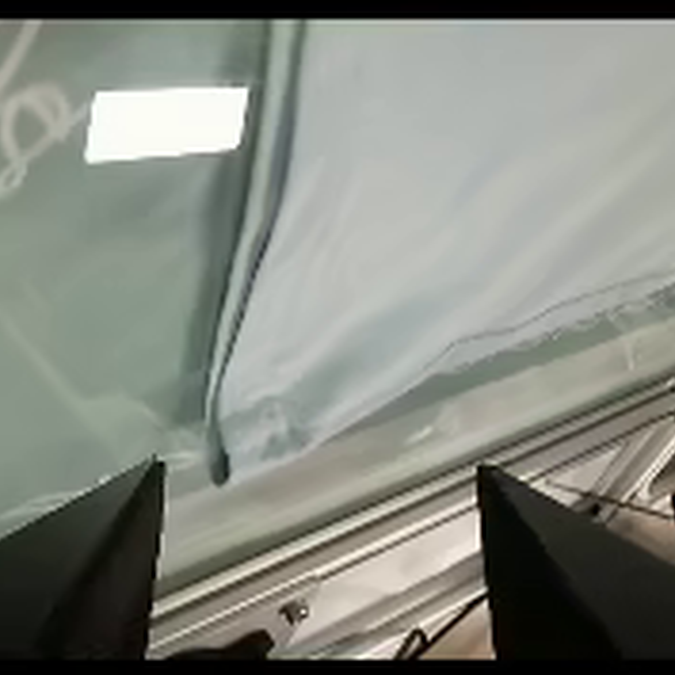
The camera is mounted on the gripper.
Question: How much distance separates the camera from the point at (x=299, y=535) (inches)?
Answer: 13.4 inches

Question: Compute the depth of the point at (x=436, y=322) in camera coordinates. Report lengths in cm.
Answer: 28.6 centimetres

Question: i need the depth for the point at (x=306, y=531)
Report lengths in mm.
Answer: 343 millimetres

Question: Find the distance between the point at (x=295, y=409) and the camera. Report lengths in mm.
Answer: 274 millimetres

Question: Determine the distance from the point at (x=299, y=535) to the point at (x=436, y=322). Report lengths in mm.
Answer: 106 millimetres

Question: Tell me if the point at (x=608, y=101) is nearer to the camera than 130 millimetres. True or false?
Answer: false

